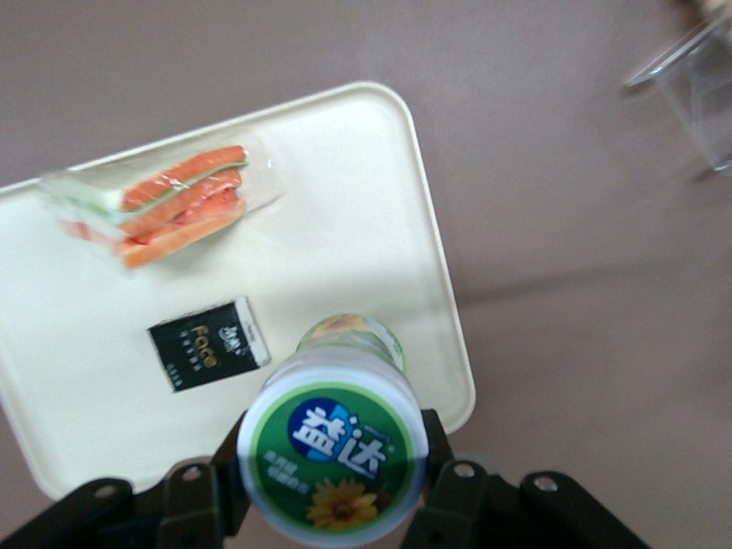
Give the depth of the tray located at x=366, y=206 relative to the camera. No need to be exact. Estimated at 0.32 m.
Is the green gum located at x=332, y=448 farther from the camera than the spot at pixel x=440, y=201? no
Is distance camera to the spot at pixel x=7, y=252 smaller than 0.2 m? no
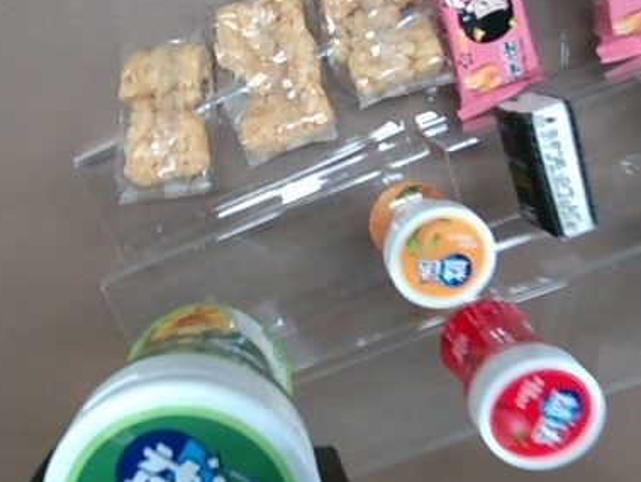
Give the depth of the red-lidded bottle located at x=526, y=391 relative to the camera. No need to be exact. Estimated at 0.30 m.
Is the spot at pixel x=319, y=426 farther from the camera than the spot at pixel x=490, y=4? yes
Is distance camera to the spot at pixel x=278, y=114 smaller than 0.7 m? yes
